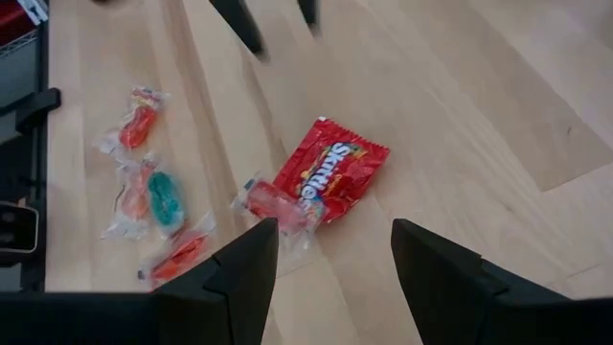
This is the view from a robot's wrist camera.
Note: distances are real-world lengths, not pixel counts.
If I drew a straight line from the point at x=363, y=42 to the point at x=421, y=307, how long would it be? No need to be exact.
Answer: 24 centimetres
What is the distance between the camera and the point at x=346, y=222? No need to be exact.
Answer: 21 centimetres
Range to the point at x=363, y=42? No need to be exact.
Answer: 27 centimetres
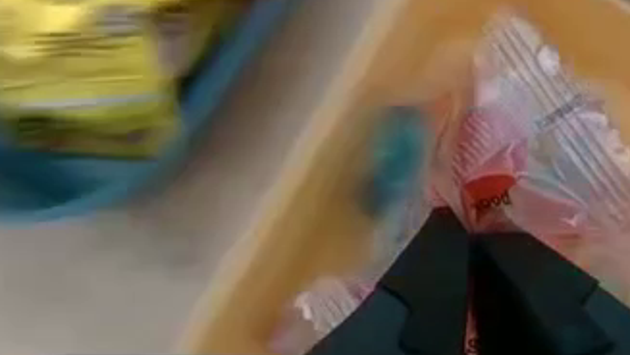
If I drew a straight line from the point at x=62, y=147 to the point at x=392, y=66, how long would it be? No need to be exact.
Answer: 13 centimetres
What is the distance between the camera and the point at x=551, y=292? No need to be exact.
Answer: 7 centimetres
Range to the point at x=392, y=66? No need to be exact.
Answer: 21 centimetres
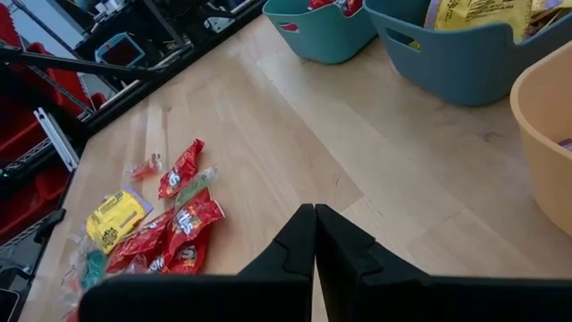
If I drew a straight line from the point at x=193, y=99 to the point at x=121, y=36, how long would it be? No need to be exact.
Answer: 251 centimetres
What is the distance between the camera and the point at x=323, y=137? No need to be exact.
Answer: 30 centimetres
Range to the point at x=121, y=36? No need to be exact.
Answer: 246 centimetres
